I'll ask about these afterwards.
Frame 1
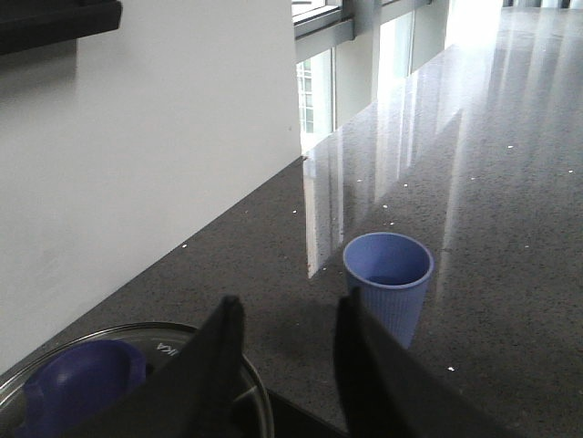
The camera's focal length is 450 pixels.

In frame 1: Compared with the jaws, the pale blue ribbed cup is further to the right in the image.
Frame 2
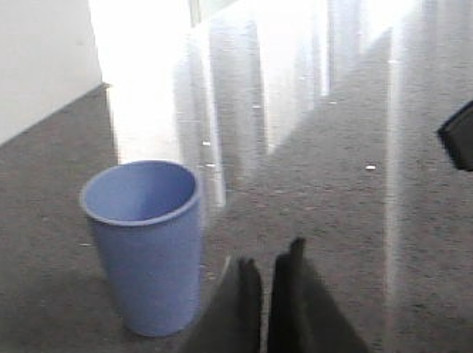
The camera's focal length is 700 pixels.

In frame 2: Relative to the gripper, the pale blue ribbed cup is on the left.
